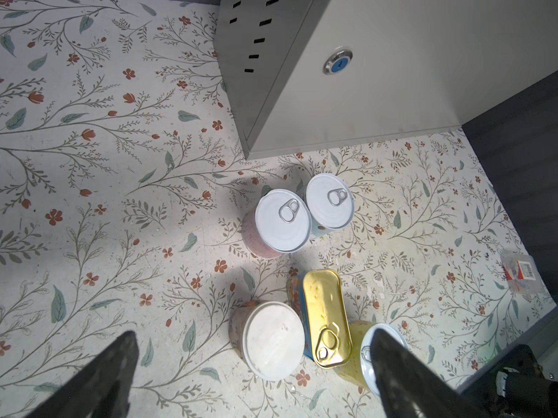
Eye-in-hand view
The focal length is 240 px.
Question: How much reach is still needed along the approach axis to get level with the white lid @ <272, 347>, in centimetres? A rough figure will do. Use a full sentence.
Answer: Counting only the direction the gripper points, the white lid @ <272, 347> is ahead of the jaw tips by 9 cm.

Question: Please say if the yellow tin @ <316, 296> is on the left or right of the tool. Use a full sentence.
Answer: In this image, the yellow tin @ <316, 296> sits on the gripper's right.

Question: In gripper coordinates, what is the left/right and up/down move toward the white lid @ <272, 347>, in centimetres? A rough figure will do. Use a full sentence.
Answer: In the gripper frame, pointing the fingers straight at the white lid @ <272, 347> calls for a shift of 2 cm right and 13 cm down.

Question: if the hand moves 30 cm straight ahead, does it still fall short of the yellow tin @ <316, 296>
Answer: Nope.

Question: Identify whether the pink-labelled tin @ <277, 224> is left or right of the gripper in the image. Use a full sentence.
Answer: To center on the pink-labelled tin @ <277, 224>, the arm must translate right.

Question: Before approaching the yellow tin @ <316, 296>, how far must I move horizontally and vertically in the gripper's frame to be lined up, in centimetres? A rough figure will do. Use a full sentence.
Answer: The sideways and vertical offset from the gripper's axis to the yellow tin @ <316, 296> is 8 cm right and 13 cm down.

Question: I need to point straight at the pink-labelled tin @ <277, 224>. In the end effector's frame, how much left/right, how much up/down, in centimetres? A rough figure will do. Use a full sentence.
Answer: To line the gripper up with the pink-labelled tin @ <277, 224> in its own frame, it should move 3 cm right and 5 cm down.

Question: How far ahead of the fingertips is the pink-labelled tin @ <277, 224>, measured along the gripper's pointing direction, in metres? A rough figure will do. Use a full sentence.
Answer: The approach depth from the fingertips to the pink-labelled tin @ <277, 224> is about 0.18 m.

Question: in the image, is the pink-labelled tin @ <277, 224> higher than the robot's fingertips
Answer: Yep.

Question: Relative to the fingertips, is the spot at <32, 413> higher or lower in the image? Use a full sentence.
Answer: In the image, the spot at <32, 413> appears lower than the fingertips.

